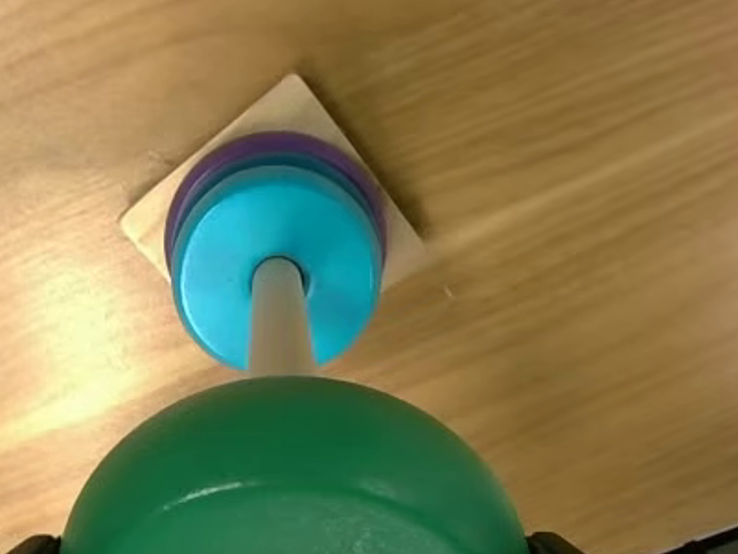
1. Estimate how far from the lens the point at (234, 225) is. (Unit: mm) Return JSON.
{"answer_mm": 205}
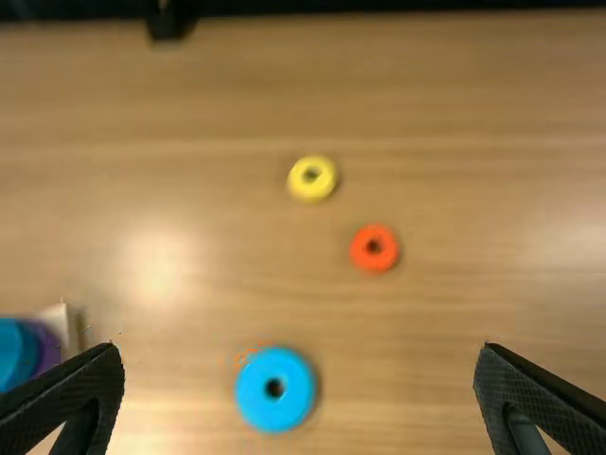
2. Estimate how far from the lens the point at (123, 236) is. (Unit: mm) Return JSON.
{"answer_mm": 377}
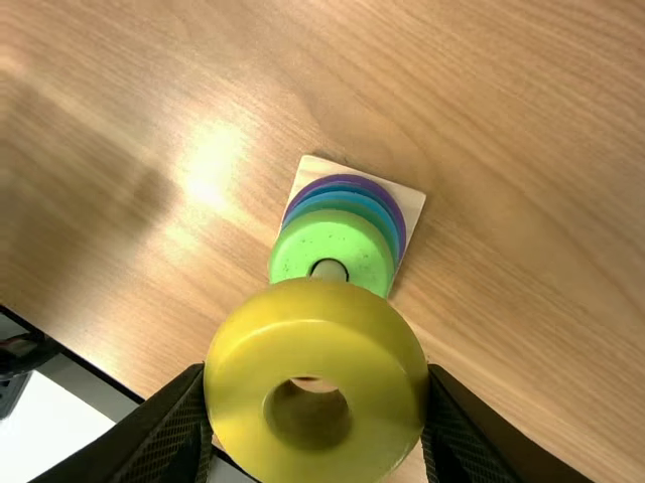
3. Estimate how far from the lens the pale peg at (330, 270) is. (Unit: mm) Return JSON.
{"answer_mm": 177}
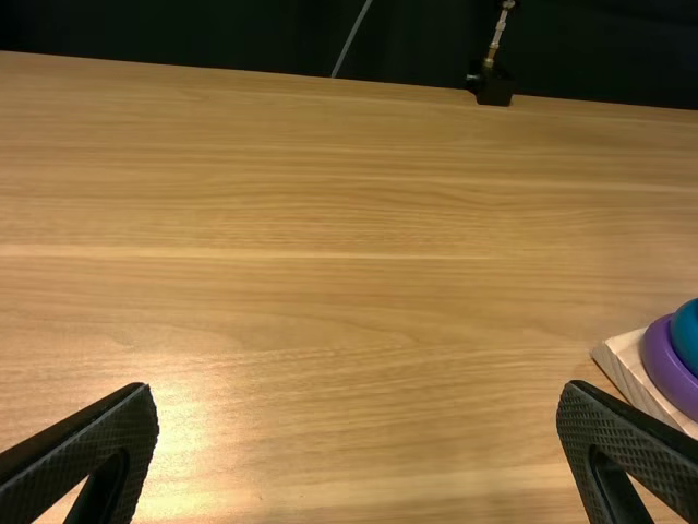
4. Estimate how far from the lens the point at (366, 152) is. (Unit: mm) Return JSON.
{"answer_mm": 434}
